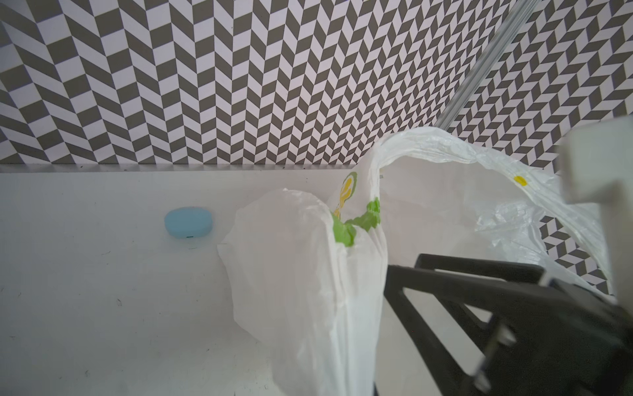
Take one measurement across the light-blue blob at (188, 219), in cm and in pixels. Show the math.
Real size ≈ 4.9 cm
Edges: (187, 207), (190, 238)
Apparent size = √((190 - 187)² + (238 - 207)²) = 31 px
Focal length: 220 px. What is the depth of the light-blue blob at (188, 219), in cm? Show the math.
Distance from the camera = focal length · real size / apparent size = 220 · 4.9 / 31 = 34.8 cm
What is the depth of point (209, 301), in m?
0.296
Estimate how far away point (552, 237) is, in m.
0.531
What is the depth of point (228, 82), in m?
0.368
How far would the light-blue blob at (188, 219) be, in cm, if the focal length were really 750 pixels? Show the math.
Distance from the camera = focal length · real size / apparent size = 750 · 4.9 / 31 = 118.5 cm
